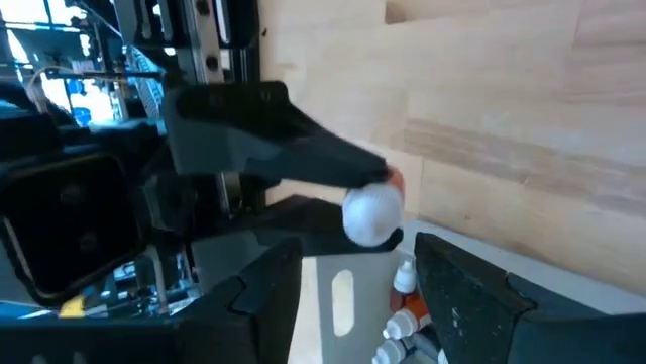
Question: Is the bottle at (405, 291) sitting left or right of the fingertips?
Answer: right

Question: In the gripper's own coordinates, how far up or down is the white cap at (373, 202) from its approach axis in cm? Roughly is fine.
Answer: up 2 centimetres

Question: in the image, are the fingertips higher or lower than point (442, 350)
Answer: higher

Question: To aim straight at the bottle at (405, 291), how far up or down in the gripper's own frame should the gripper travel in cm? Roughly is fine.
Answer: down 10 centimetres

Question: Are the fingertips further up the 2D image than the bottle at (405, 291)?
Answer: yes

